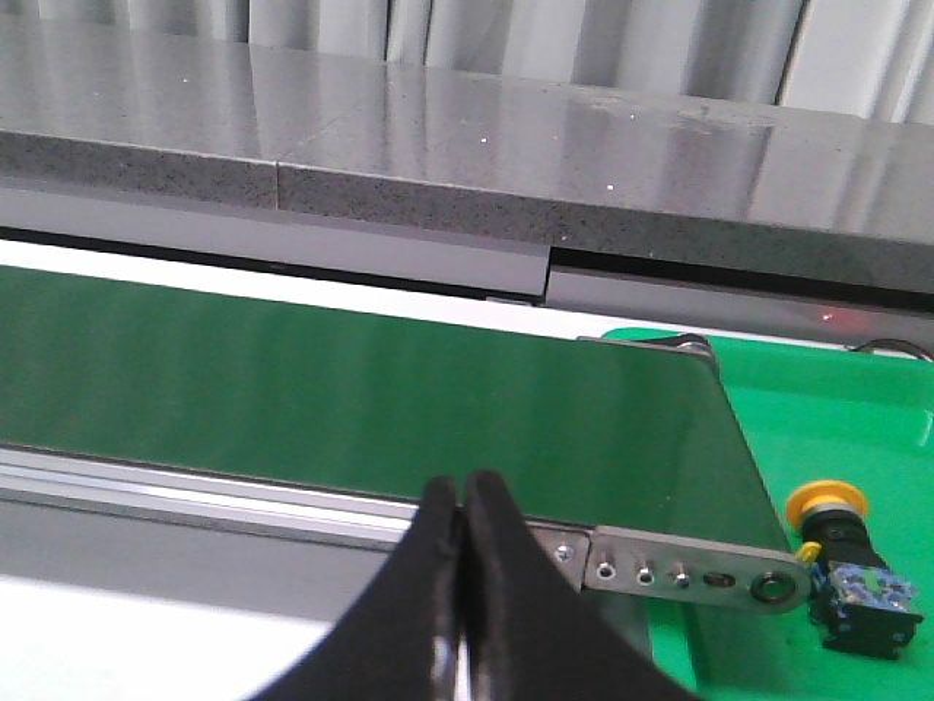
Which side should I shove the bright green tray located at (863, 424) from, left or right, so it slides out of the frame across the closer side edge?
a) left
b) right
a) left
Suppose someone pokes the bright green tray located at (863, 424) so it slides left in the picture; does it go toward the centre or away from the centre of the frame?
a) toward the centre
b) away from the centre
a) toward the centre
